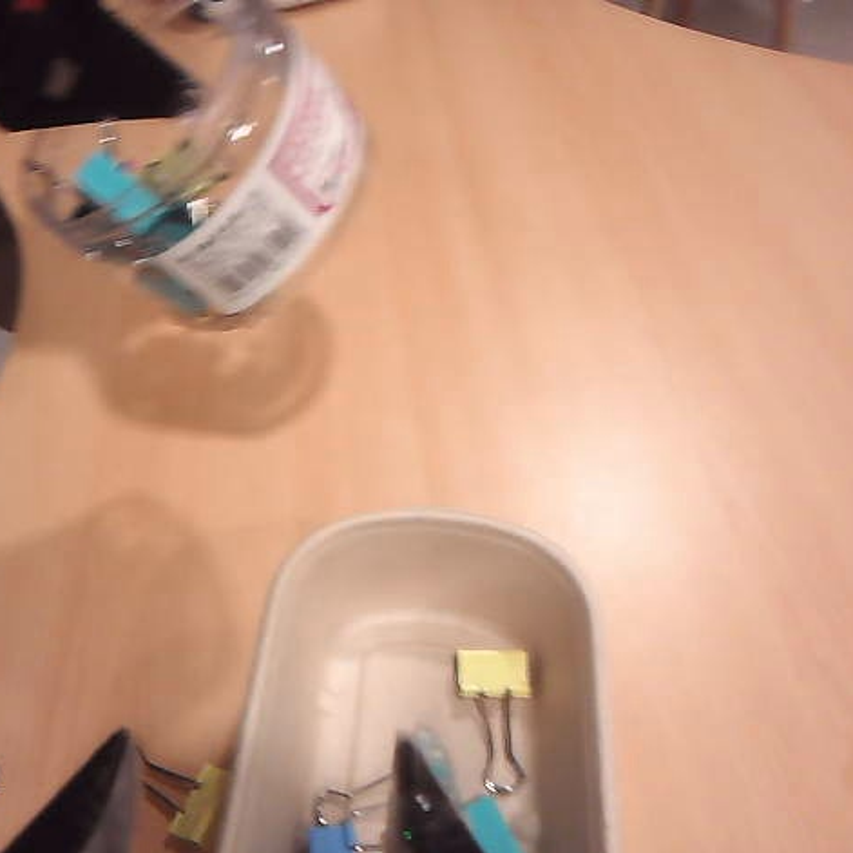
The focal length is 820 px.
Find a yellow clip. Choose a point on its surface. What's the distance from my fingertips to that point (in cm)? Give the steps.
Where the fingertips would meet: pixel (257, 752), depth ≈ 9.6 cm
Yellow clip: pixel (488, 670), depth ≈ 30.4 cm
Ahead = object depth − fingertip depth = 30.4 − 9.6 = 20.8 cm
Right of the fingertips ≈ 6.5 cm
Down from the fingertips ≈ 5.1 cm
Straight-line distance = √(ahead² + right² + down²) = √(20.8² + 6.5² + 5.1²) = 22.4 cm
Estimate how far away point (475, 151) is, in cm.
56.1
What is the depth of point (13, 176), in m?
0.566
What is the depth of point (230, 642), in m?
0.334
